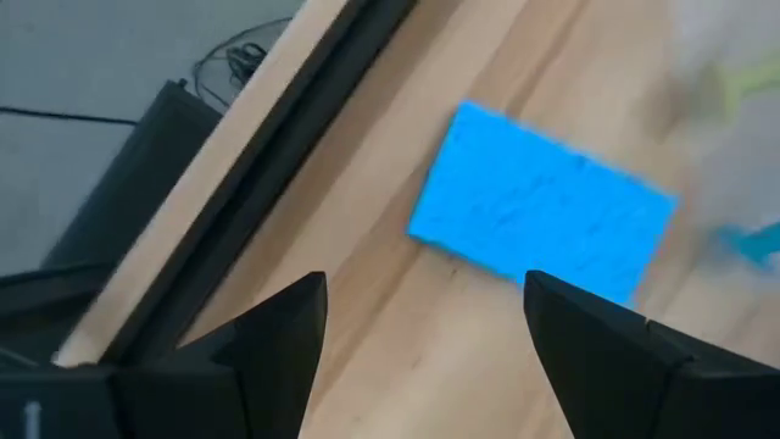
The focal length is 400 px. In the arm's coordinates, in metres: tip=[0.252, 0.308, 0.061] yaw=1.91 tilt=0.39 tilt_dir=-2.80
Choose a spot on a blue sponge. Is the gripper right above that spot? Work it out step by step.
Blue sponge: at (527, 207)
Where the gripper would land: (416, 271)
Offset right in the image: about 0.047 m
Offset up in the image: about 0.027 m
Image right, in the arm's axes = (cos(yaw), sin(yaw)) = (cos(1.91), sin(1.91)) = (-0.333, 0.943)
Image up, in the arm's axes = (-sin(yaw), cos(yaw)) = (-0.943, -0.333)
Move = offset right * image right + offset up * image up = 0.047 * (-0.333, 0.943) + 0.027 * (-0.943, -0.333) = (-0.041, 0.035) m
Goal = tip + move = (0.252, 0.308) + (-0.041, 0.035) = (0.211, 0.343) m
Distance to move = sqrt((-0.041)^2 + 0.035^2) = 0.054 m
Lined up (within 0.02 m)? 0.054 >= 0.02, so no
